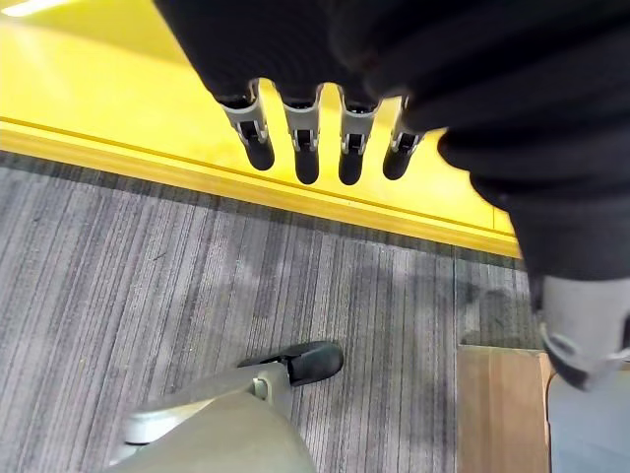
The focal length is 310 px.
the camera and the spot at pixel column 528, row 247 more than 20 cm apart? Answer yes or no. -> no
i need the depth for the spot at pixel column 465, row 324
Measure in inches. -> ~25.3 in
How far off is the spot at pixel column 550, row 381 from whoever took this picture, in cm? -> ~43.2 cm
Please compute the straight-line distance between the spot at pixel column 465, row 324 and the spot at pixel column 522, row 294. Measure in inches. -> ~6.8 in
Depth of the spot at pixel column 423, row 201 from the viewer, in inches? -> ~18.0 in
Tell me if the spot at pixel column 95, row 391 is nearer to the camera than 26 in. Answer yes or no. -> yes
